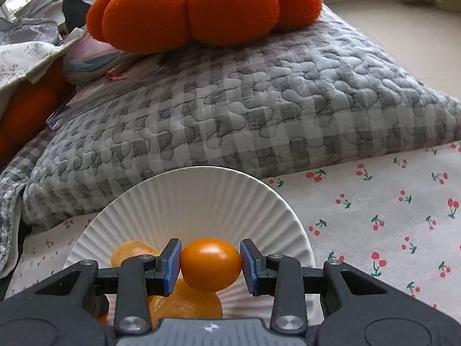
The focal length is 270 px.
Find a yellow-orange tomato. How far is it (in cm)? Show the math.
Location: (211, 264)
Edges: (210, 238), (210, 291)
Span in pixels = 291 - 238 = 53 px
Physical span: about 2.7 cm
Depth = focal length * physical span / span in pixels = 270 * 2.7 / 53 = 13.8 cm
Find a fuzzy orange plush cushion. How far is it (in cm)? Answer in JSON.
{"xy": [231, 1], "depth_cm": 24.3}
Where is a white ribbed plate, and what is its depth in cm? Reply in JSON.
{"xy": [189, 204], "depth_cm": 21.8}
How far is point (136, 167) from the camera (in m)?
0.267
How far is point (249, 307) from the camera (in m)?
0.150
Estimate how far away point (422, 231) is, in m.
0.151
